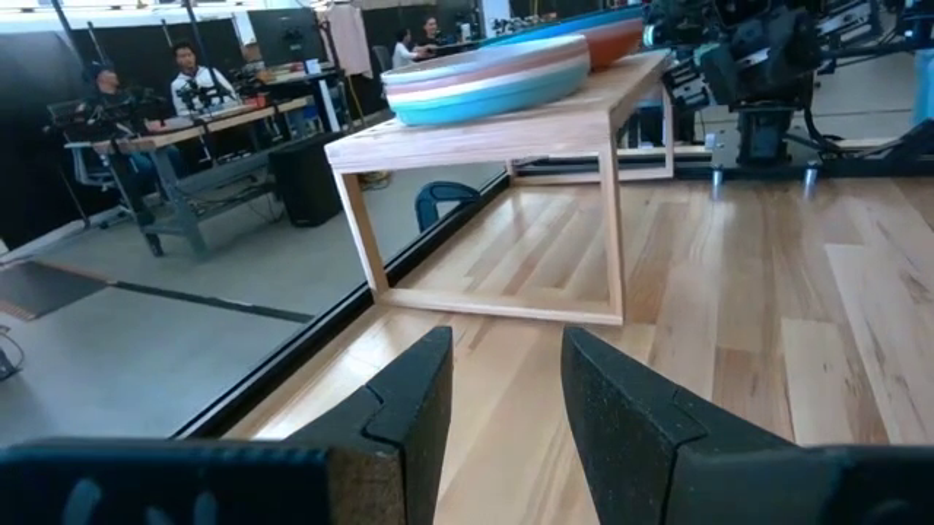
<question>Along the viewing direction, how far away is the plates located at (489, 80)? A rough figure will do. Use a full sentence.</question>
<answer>The range from the camera to the plates located at (489, 80) is 14 inches.</answer>
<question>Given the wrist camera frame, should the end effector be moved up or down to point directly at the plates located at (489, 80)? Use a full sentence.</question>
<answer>In the camera picture, the jaws need to travel toward the plates located at (489, 80) by going up.</answer>
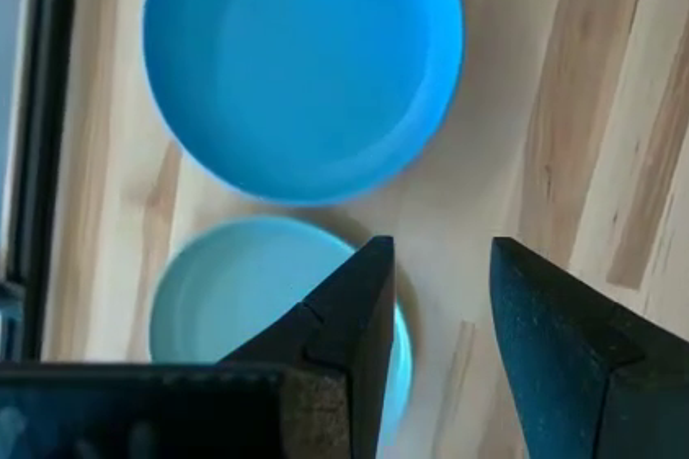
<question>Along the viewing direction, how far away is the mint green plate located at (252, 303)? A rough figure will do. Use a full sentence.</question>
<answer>The range from the camera to the mint green plate located at (252, 303) is 15 inches.</answer>
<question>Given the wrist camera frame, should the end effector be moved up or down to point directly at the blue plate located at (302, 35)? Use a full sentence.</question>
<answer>In the camera picture, the jaws need to travel toward the blue plate located at (302, 35) by going up.</answer>
